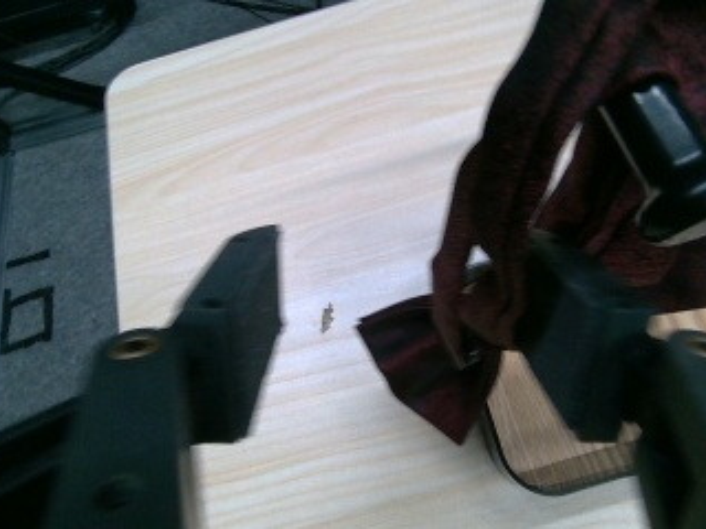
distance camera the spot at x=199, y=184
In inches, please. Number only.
11.6
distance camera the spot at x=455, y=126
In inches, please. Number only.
11.3
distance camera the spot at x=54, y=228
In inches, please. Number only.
42.8
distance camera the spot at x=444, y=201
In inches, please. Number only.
10.5
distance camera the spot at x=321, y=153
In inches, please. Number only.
11.5
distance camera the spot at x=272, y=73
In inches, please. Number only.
12.7
